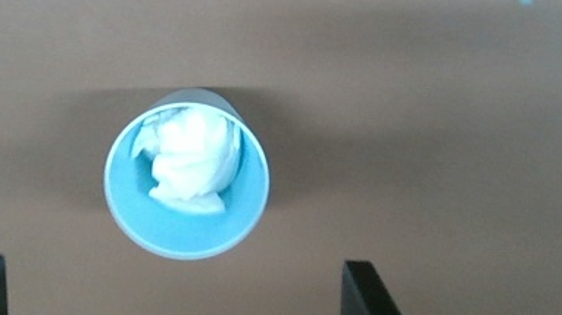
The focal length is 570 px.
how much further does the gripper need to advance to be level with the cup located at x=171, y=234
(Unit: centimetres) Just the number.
12.3

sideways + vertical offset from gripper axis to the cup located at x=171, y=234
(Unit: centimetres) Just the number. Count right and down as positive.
[-1.0, 2.9]

